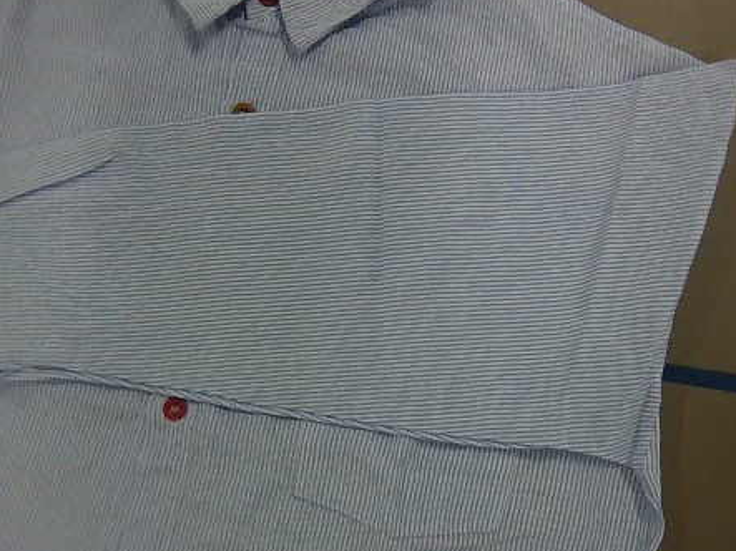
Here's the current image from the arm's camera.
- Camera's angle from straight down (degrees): 11
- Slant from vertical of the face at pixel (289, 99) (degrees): 86
